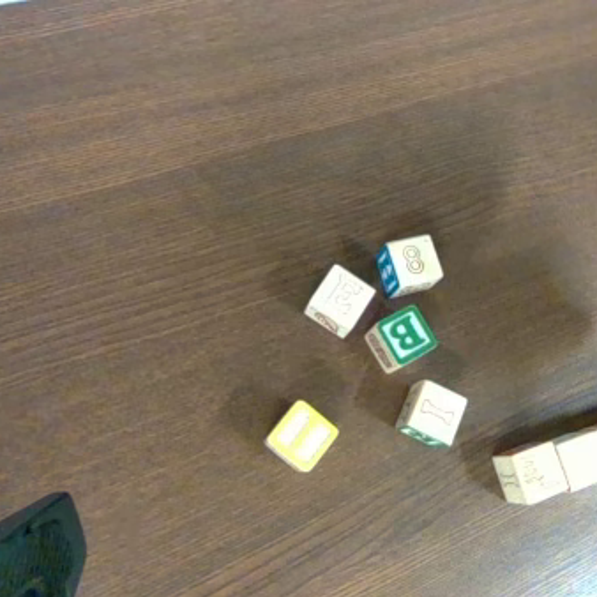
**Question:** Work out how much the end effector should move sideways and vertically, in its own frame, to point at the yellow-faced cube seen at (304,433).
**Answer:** 0.035 m to the left, 0.127 m down

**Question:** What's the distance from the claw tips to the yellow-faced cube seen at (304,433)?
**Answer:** ~0.231 m

